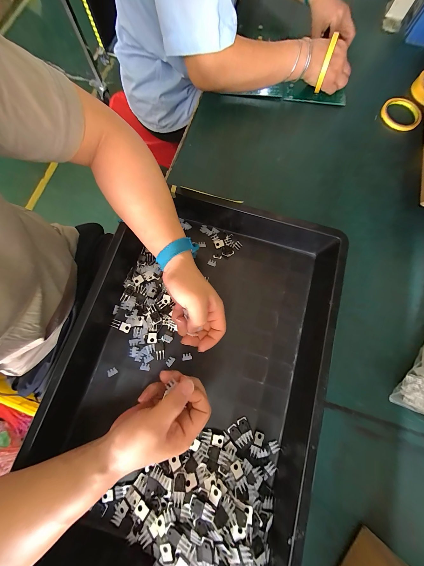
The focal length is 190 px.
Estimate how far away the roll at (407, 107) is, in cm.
46.5
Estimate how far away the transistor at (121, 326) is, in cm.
34.2
